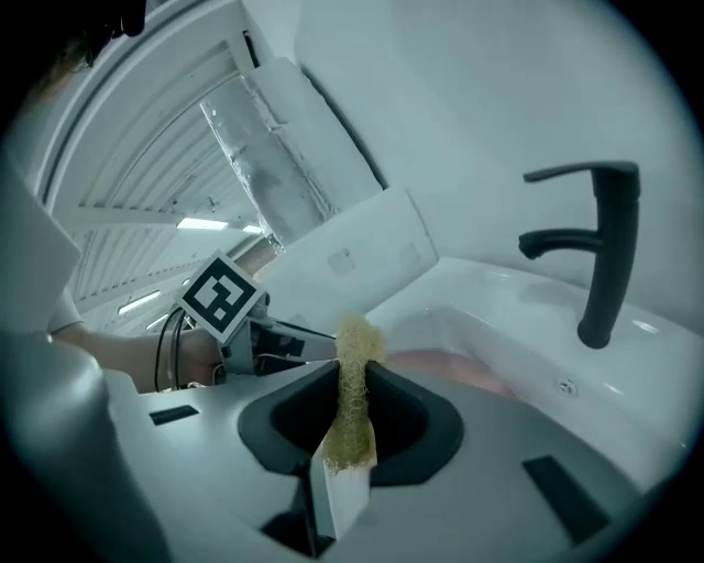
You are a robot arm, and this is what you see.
<question>What's the camera depth reading for the spot at pixel column 507, row 254?
(A) 13.4 cm (B) 72.4 cm (C) 41.2 cm (D) 23.5 cm</question>
<answer>(D) 23.5 cm</answer>
<question>Could you estimate how far the coarse yellow sponge at column 359, row 338 is from the camera?
(A) 5.7 cm (B) 10.9 cm</question>
<answer>(B) 10.9 cm</answer>
<question>What distance is the spot at pixel column 242, row 224 from the camera at?
(A) 107.2 cm (B) 358.7 cm (C) 239.8 cm (D) 160.3 cm</question>
<answer>(B) 358.7 cm</answer>
<question>Camera distance of the spot at pixel column 319, row 139?
(A) 28.2 cm (B) 58.3 cm (C) 40.5 cm</question>
<answer>(C) 40.5 cm</answer>
<question>For this image, determine the depth of the spot at pixel column 410, row 243.
(A) 44.4 cm (B) 72.8 cm</question>
<answer>(A) 44.4 cm</answer>
<question>Estimate the distance from the camera to the spot at pixel column 408, row 235.
(A) 43.9 cm (B) 82.9 cm</question>
<answer>(A) 43.9 cm</answer>
